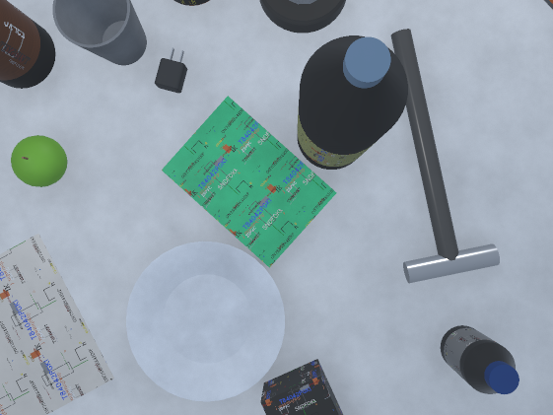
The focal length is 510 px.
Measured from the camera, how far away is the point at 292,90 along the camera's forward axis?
651 mm

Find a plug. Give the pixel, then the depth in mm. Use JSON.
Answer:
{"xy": [171, 74], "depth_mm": 633}

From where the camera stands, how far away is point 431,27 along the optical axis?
2.123 feet

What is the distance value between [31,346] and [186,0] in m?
0.48

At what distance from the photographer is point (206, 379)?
2.087 ft

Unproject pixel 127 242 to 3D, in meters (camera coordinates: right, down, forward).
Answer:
(-0.190, 0.044, 0.654)

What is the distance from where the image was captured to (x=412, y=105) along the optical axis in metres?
0.62

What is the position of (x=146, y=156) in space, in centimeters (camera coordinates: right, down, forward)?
(-16.7, -6.6, 65.5)

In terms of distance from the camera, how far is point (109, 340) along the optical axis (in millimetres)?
652

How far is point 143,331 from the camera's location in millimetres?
637

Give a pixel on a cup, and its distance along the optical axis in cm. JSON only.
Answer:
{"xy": [100, 17], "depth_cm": 63.1}

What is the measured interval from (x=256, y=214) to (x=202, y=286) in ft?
0.38

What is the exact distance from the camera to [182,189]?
0.65 metres

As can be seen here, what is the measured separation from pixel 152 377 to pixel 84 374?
0.10 m

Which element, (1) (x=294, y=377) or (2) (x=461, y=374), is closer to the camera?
(2) (x=461, y=374)

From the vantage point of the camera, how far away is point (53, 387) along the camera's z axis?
25.70 inches

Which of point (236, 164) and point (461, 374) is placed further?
point (236, 164)

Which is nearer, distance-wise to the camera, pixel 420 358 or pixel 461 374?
pixel 461 374

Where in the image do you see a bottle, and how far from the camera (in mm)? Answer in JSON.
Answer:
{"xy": [479, 361], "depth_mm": 538}

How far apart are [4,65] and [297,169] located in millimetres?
357
